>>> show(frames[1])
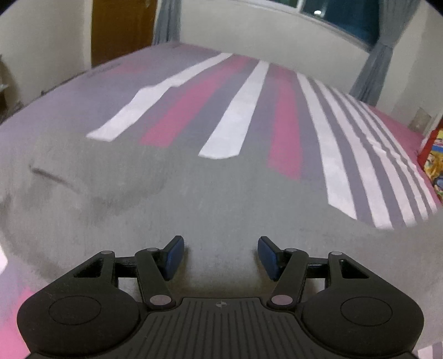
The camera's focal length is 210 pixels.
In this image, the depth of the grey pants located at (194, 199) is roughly 23.3 cm.
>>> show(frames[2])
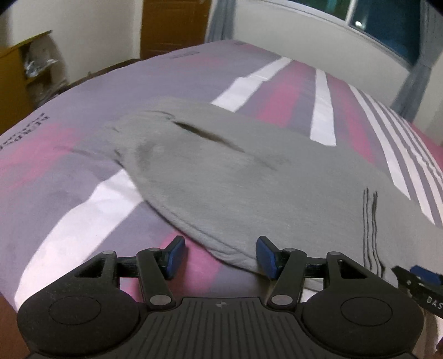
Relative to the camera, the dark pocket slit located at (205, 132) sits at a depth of 25.2 cm.
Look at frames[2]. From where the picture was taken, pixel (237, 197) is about 20.7 cm away.
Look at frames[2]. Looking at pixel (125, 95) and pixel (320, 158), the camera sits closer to pixel (320, 158).
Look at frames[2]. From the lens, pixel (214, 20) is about 134.7 cm away.
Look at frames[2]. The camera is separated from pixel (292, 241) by 17.2 cm.
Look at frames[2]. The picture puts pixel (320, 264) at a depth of 8.9 cm.
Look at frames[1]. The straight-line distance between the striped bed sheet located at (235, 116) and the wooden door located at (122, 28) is 205.3 cm.
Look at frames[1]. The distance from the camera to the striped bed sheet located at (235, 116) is 39.5 cm.
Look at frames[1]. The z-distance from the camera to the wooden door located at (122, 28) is 138.5 cm.
